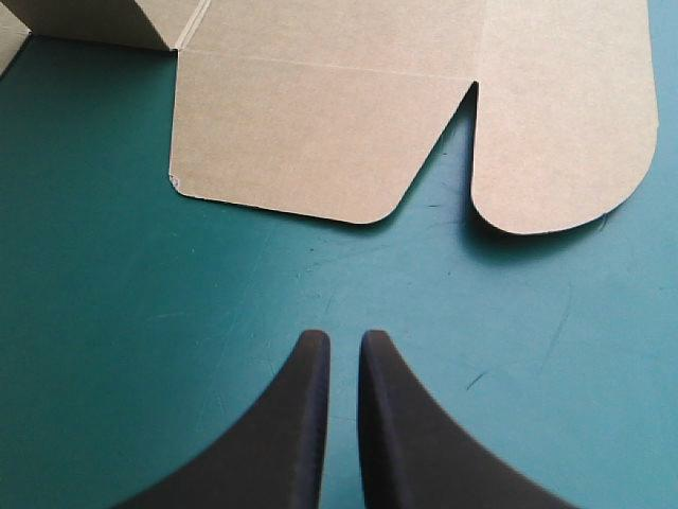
point [434, 381] distance from viewpoint = 8.4 inches
Euclidean point [170, 246]–point [102, 408] = 3.0 inches
camera depth of point [102, 408] = 8.7 inches
point [170, 246] depth from viewpoint = 10.1 inches
